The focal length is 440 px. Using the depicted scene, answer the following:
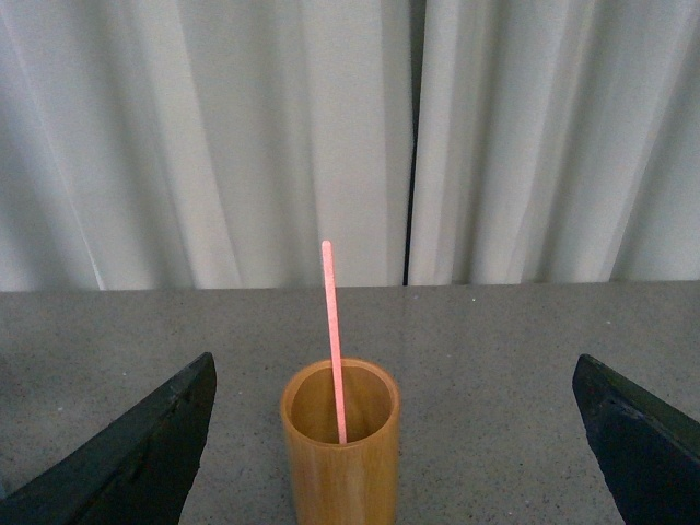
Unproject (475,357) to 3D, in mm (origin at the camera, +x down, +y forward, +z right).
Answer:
(106, 516, 147)

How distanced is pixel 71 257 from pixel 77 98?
0.252m

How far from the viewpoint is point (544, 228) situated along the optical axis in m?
0.638

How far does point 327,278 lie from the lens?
311mm

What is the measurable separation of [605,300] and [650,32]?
0.339 m

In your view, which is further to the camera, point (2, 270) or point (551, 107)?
point (2, 270)

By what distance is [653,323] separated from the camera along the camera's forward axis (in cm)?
56.6

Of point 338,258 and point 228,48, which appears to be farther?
point 338,258

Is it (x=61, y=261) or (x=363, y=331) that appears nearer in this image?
(x=363, y=331)

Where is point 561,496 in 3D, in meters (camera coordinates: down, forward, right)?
(0.192, 0.362, 0.177)

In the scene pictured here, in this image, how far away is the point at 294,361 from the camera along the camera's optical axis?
0.513 metres

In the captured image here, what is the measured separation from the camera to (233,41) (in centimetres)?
49.3

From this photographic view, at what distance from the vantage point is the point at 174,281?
689mm

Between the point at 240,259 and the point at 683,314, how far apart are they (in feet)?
2.019

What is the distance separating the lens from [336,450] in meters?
0.258

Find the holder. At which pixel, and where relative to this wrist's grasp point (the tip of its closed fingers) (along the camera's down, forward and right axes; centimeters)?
[340,458], offset (9.2, 16.1, -1.4)

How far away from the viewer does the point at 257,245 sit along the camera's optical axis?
62.9 cm

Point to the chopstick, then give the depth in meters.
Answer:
(331, 327), 0.310 meters

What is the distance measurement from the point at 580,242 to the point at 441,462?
0.411 meters
